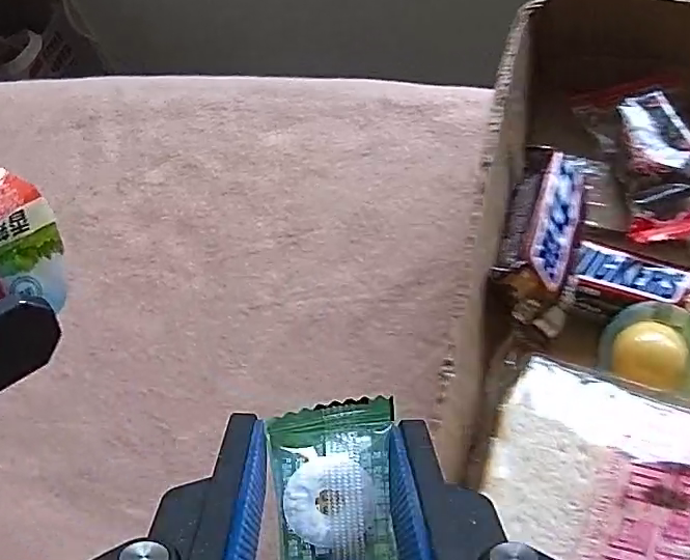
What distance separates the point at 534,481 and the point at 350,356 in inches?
3.84

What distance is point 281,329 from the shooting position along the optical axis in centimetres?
27.0

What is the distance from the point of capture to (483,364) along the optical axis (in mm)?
215

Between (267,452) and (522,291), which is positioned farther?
(522,291)

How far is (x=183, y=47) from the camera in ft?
3.021

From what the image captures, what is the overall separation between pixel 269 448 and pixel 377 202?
0.182 m

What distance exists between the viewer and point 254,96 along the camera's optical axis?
0.332 meters

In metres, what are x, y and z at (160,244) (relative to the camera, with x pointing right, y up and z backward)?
(-0.089, 0.017, -0.301)

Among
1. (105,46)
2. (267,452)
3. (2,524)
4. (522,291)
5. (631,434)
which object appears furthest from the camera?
(105,46)

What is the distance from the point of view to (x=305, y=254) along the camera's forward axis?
0.284 m

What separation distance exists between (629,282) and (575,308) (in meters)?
0.023

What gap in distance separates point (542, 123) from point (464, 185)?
4.9cm

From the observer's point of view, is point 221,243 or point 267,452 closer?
point 267,452

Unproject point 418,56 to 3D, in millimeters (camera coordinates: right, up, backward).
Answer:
(105, 311, -854)

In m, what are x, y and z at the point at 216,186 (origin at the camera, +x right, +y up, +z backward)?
(-0.063, 0.046, -0.309)

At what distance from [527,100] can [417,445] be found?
0.202 m

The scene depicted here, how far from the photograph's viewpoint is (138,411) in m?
0.265

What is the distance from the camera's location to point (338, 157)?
0.997ft

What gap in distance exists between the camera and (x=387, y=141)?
303 mm

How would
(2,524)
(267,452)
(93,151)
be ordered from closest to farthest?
(267,452) → (2,524) → (93,151)

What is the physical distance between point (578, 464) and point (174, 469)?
0.520 ft

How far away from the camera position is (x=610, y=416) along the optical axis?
192 mm

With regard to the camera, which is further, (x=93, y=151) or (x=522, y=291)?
(x=93, y=151)
